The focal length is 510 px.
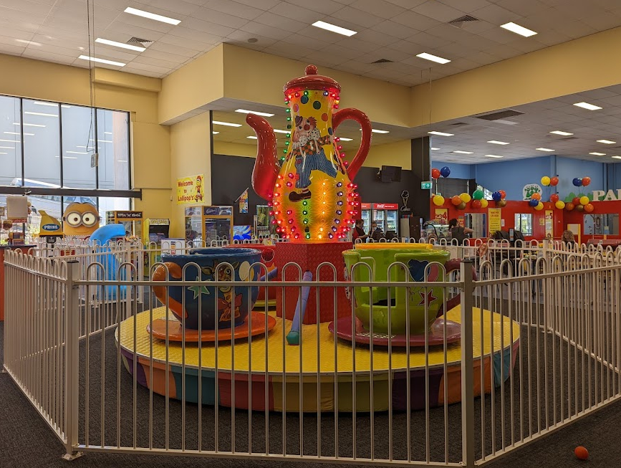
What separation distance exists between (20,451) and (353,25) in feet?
30.2

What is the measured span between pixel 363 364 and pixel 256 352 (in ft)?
3.05

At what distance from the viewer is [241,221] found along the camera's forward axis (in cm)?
1231

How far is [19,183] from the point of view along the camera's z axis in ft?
39.1

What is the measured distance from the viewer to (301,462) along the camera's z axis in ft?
9.96

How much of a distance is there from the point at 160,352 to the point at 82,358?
5.31 feet

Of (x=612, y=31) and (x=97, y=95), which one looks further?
(x=97, y=95)

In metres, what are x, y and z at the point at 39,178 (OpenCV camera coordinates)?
(-6.63, -1.35, 12.23)

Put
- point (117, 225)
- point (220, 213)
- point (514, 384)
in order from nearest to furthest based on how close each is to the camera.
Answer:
point (514, 384) < point (117, 225) < point (220, 213)

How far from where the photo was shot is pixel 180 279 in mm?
4725

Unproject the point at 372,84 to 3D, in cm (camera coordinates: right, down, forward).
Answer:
(164, -398, 1359)

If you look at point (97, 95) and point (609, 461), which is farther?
point (97, 95)

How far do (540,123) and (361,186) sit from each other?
212 inches

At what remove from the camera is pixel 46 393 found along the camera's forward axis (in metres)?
3.83

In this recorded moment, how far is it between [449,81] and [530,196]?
429 inches

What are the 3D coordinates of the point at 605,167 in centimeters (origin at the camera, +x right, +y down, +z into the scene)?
(1447, -327, 2528)

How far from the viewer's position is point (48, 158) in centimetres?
1237

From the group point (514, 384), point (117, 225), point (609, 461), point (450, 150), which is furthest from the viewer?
point (450, 150)

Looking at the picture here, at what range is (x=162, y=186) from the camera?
1353cm

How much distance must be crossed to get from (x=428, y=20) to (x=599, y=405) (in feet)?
26.5

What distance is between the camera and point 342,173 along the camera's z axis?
5.89m

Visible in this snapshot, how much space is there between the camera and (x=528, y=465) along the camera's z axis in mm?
3027

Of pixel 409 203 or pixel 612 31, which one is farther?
pixel 409 203
